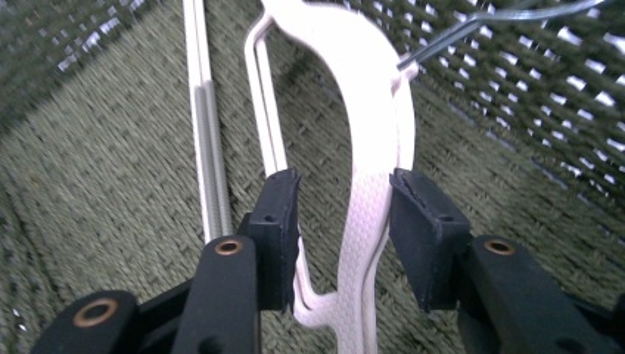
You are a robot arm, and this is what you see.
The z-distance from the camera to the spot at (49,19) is 22.4 centimetres.
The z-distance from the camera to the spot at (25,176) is 23.3 centimetres.
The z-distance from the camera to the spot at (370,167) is 10.2 centimetres.
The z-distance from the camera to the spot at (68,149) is 23.4 centimetres.
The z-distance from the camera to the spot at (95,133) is 23.4 centimetres.
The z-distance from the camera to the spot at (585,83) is 12.3 centimetres.
